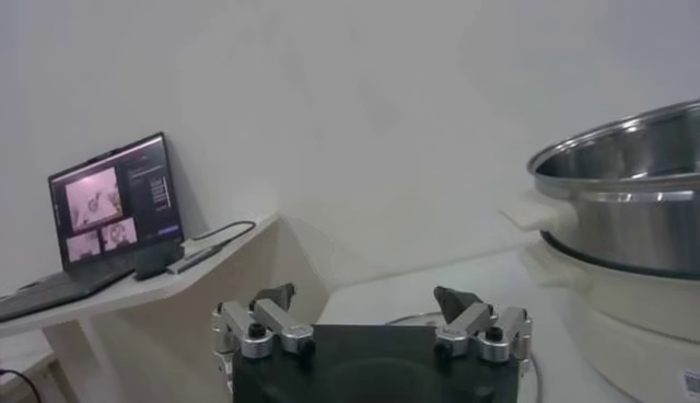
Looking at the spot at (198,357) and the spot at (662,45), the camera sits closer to the spot at (662,45).
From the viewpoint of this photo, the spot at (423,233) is 0.726 m away.
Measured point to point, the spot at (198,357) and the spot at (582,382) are 0.865 m apart.
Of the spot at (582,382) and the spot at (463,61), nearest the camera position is the spot at (582,382).
